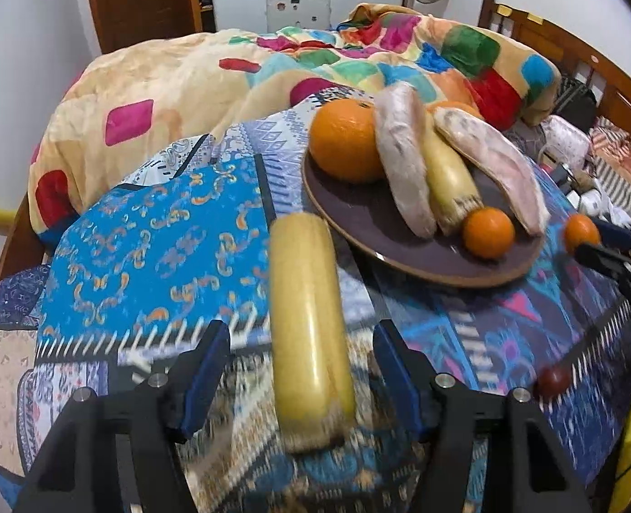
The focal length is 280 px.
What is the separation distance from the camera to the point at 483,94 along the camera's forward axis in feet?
1.496

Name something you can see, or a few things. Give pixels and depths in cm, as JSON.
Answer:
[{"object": "small orange", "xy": [488, 232], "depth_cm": 13.7}, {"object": "plate", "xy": [370, 229], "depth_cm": 16.7}]

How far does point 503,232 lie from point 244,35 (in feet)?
2.825

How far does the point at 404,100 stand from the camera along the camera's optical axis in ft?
0.444

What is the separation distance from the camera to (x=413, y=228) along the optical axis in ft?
0.515

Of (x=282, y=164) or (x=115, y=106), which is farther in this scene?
(x=115, y=106)

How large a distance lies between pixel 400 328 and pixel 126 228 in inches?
7.87

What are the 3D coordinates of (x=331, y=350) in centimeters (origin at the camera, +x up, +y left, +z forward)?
(-3.7, -0.6, 10.5)

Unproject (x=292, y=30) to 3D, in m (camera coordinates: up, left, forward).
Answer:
(0.795, 0.069, 0.742)

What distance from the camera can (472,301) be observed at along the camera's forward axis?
0.488 ft

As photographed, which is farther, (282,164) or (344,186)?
(282,164)

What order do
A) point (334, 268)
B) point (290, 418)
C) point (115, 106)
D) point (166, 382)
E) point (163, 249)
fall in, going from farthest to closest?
point (115, 106) → point (163, 249) → point (334, 268) → point (290, 418) → point (166, 382)

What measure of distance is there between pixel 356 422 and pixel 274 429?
3.8 cm

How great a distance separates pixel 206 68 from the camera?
0.393 m

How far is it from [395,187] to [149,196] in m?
0.181

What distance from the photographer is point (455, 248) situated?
162mm

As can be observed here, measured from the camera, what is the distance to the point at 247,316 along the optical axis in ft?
0.475

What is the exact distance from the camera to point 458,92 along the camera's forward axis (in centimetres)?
44.0
